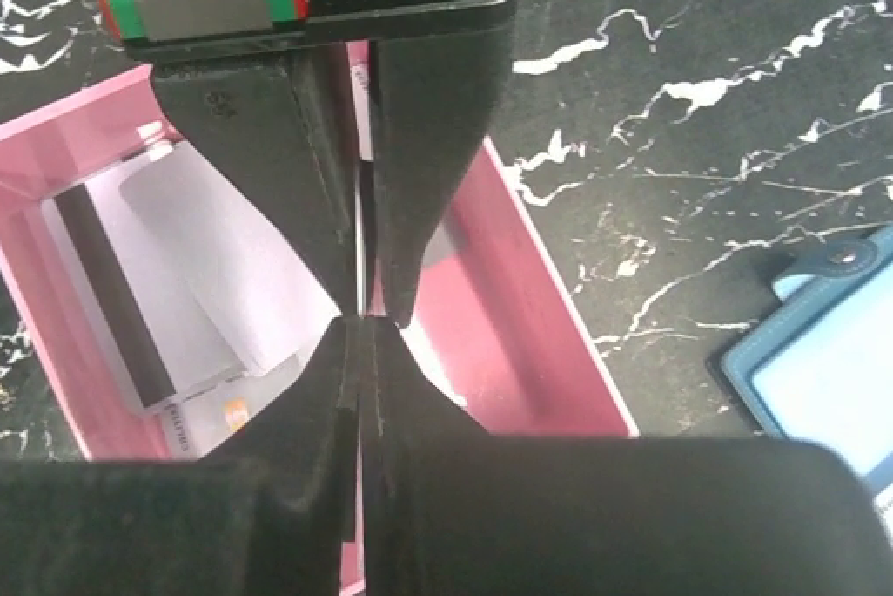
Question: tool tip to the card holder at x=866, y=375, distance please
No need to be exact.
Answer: The Euclidean distance from the gripper fingertips to the card holder at x=866, y=375 is 26 cm.

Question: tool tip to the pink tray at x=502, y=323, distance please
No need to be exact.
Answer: The Euclidean distance from the gripper fingertips to the pink tray at x=502, y=323 is 16 cm.

